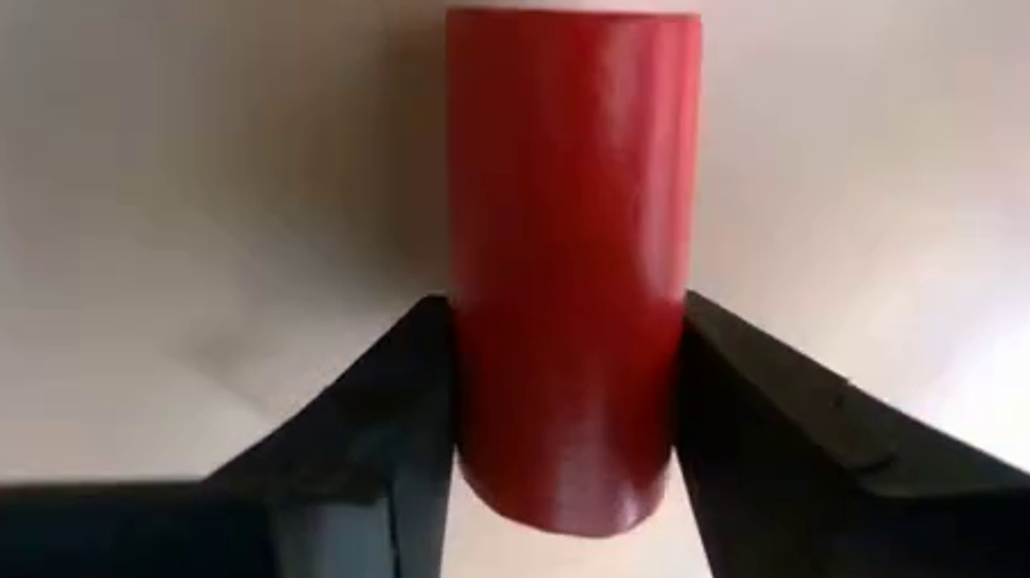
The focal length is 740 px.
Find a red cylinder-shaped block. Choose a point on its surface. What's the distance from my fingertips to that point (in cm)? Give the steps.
Where the fingertips would meet: pixel (552, 340), depth ≈ 10.9 cm
Red cylinder-shaped block: pixel (569, 81), depth ≈ 7.7 cm
Forward = object depth - fingertip depth = 7.7 - 10.9 = -3.2 cm
Right of the fingertips ≈ -0.1 cm
Down from the fingertips ≈ -3.2 cm
Straight-line distance = √(forward² + right² + down²) = √((-3.2)² + (-0.1)² + (-3.2)²) = 4.5 cm
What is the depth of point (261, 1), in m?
0.097
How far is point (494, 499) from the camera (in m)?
0.092
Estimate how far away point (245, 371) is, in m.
0.112
